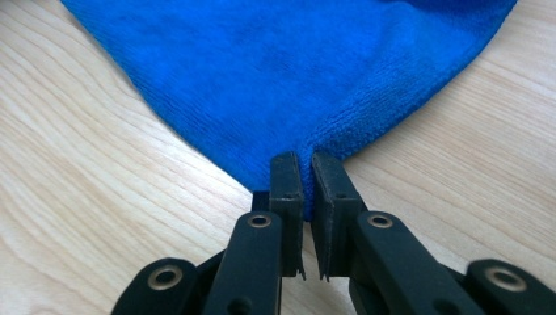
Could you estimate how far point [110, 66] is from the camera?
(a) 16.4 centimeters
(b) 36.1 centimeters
(a) 16.4 centimeters

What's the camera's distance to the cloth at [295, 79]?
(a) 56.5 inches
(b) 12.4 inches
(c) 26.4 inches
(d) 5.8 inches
(d) 5.8 inches

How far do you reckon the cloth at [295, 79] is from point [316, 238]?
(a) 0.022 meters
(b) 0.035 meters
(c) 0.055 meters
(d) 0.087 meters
(d) 0.087 meters

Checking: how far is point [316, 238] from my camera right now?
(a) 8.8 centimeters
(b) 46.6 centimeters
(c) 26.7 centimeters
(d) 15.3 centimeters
(a) 8.8 centimeters

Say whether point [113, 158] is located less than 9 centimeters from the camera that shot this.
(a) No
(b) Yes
(a) No

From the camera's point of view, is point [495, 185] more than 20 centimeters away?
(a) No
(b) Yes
(a) No

